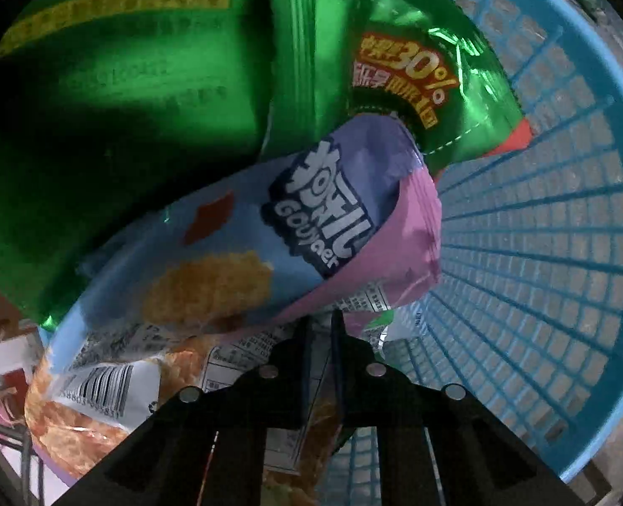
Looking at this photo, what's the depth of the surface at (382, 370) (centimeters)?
7.2 centimeters

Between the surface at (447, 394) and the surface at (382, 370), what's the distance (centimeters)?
2.3 centimeters

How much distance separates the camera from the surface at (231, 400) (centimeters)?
6.2 centimeters

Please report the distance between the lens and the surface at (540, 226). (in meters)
0.080 meters

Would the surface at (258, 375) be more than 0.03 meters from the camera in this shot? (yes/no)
yes

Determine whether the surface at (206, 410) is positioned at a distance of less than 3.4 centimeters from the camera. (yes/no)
no

